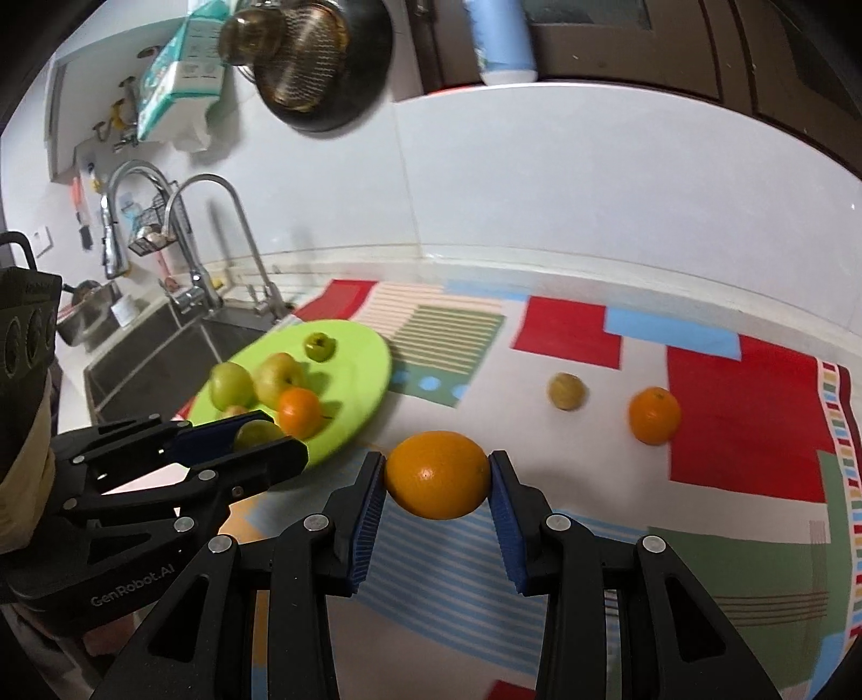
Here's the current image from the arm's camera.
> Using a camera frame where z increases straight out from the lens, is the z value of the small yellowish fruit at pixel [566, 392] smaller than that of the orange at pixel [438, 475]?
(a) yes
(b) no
(b)
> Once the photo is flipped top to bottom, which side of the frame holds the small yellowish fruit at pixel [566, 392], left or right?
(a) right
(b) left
(a)
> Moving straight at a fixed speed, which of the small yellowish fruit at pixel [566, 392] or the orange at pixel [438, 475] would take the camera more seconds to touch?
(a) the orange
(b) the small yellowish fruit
(b)
